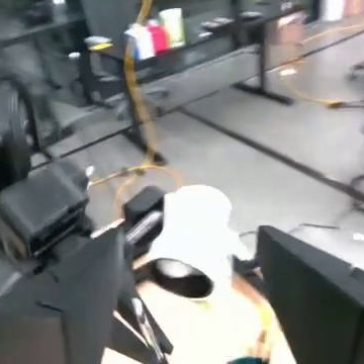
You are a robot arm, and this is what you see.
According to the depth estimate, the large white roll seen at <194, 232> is 47.8 cm from the camera.
